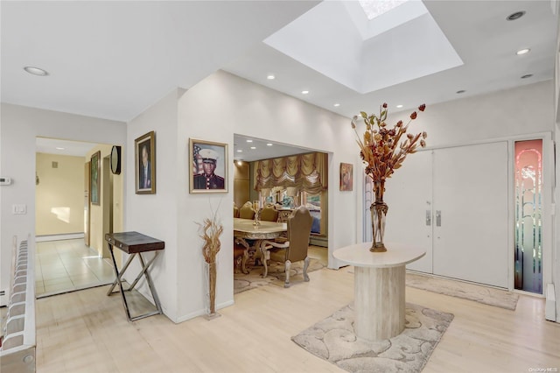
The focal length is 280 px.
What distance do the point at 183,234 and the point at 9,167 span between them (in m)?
2.30

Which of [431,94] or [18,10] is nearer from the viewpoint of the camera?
[18,10]

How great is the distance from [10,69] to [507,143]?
5.81 metres

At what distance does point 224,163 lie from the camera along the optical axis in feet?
10.8

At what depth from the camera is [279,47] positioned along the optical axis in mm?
2875

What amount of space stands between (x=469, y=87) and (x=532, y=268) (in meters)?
2.62

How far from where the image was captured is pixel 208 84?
125 inches

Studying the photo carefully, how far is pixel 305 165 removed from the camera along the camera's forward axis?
7387 millimetres

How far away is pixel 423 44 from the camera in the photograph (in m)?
3.49

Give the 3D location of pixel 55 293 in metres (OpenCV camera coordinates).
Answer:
(-2.93, 1.40, 3.60)

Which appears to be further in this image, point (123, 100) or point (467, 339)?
point (123, 100)

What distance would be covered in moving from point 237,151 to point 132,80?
5.02m

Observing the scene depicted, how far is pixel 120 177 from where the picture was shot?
4.28m

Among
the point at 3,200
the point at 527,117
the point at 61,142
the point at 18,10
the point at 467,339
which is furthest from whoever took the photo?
the point at 61,142

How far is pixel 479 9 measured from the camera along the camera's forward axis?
225 cm

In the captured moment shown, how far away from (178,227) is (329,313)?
6.28ft

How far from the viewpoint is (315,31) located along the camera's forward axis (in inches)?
130

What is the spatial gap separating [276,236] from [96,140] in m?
2.91

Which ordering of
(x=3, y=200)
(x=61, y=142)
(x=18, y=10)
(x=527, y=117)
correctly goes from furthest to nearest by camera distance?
(x=61, y=142)
(x=527, y=117)
(x=3, y=200)
(x=18, y=10)

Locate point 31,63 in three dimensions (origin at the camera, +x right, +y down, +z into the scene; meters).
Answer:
(-2.07, -1.03, 2.30)

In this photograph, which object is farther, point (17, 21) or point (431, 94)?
point (431, 94)

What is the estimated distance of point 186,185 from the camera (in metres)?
2.96

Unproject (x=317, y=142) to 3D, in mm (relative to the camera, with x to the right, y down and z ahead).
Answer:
(631, -750, 4672)
